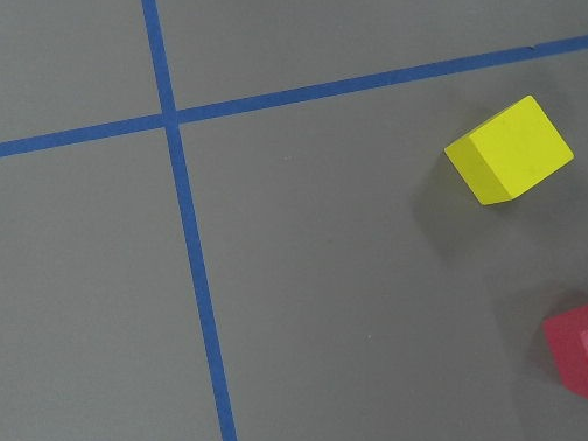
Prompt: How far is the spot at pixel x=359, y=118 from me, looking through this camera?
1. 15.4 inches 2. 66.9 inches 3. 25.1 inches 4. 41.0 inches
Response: 1

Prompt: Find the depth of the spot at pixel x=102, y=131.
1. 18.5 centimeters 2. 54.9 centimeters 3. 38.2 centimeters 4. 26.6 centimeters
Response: 3

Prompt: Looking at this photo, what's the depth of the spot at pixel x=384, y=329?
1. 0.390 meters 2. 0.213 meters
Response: 1

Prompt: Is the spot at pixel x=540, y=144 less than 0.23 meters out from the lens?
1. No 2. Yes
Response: 1

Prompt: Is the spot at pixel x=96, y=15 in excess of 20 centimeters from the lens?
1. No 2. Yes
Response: 2

